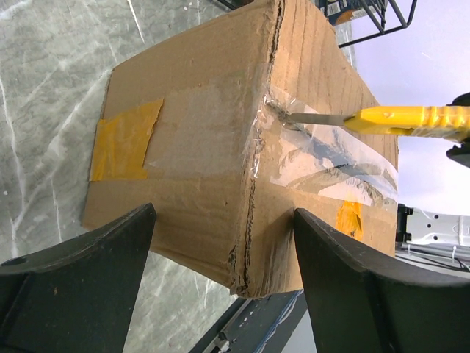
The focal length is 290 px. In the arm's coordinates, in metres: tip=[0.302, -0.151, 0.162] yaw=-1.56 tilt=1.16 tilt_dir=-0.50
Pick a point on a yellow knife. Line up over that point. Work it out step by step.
Yellow knife: pixel (411, 118)
Where the gripper would land: (222, 212)
Offset right in the image ≈ 0.016 m
Offset up in the image ≈ 0.039 m
Image right, in the arm's axes = (cos(yaw), sin(yaw)) = (cos(-1.56), sin(-1.56)) = (0.011, -1.000)
Image up, in the arm's axes = (-sin(yaw), cos(yaw)) = (1.000, 0.011)
Move = offset right * image right + offset up * image up = 0.016 * (0.011, -1.000) + 0.039 * (1.000, 0.011) = (0.039, -0.016) m
Goal = tip + move = (0.302, -0.151) + (0.039, -0.016) = (0.341, -0.167) m
Distance to move = sqrt(0.039^2 + (-0.016)^2) = 0.042 m
Lined up to begin with (within 0.02 m)? 0.042 >= 0.02, so no
